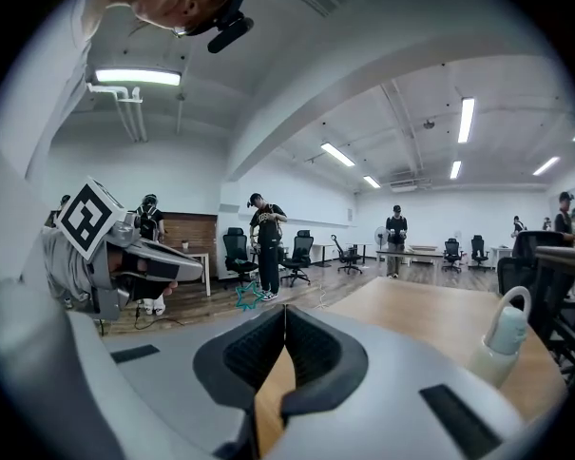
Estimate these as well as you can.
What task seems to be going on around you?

People seem to be working with hand-held grippers in a large room.

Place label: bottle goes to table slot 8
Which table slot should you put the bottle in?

Slot 8

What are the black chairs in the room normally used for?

Sitting on

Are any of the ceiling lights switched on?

Yes, several ceiling lights are on.

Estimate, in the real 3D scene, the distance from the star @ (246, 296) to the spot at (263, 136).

7.5 ft

